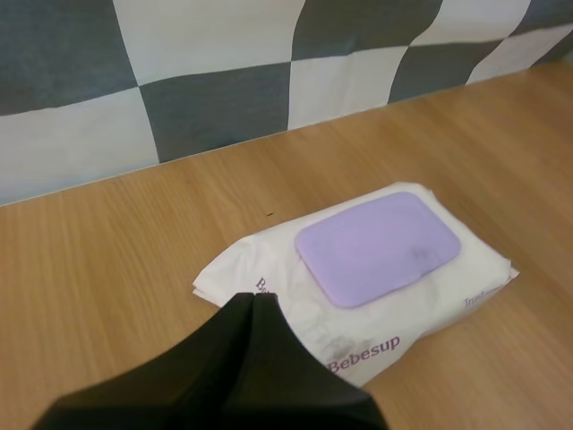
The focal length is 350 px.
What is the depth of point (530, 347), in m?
0.287
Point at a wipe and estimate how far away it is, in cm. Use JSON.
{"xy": [356, 340], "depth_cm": 21.0}
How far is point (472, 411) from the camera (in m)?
0.253
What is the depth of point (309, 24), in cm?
33.3
